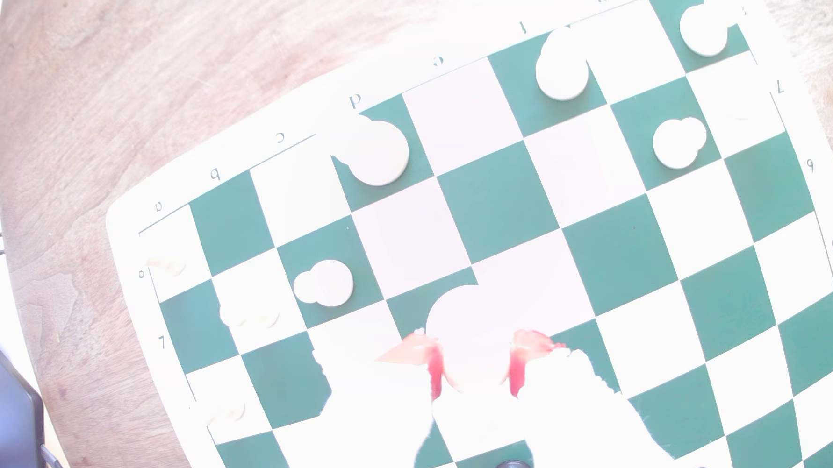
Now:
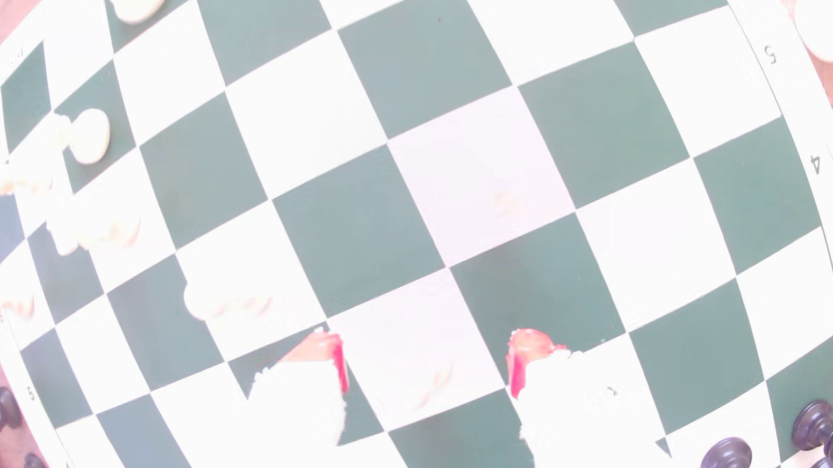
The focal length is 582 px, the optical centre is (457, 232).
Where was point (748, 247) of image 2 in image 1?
[802, 377]
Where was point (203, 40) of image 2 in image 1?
[445, 222]
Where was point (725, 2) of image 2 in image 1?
[811, 211]
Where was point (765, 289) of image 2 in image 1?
[810, 402]
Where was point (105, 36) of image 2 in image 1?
[333, 194]
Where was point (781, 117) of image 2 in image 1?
out of view
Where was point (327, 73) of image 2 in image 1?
[553, 265]
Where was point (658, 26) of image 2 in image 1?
[768, 235]
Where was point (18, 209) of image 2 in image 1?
[228, 328]
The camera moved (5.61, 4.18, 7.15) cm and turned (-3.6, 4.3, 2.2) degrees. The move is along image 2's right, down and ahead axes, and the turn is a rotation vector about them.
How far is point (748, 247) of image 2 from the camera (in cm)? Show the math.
Match in image 1: (802, 377)
Lens distortion: too large to triangulate
Depth ~ 14.8 cm
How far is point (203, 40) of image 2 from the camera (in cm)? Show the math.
Match in image 1: (445, 222)
Lens distortion: too large to triangulate
Depth ~ 15.3 cm
